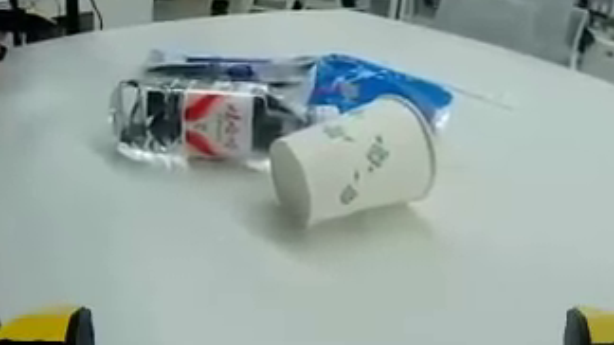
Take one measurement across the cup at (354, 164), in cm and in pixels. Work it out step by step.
Real span ≈ 5.7 cm
Edges: (340, 115), (367, 210)
Span in pixels = √((367 - 340)² + (210 - 115)²) = 99 px
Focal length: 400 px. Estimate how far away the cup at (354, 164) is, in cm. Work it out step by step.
Depth = focal length · real span / span in pixels = 400 · 5.7 / 99 = 23.0 cm
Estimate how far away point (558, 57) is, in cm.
105.9
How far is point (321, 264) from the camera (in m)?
0.212
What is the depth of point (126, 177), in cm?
26.4
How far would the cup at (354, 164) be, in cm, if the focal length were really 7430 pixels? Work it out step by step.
Depth = focal length · real span / span in pixels = 7430 · 5.7 / 99 = 427.8 cm
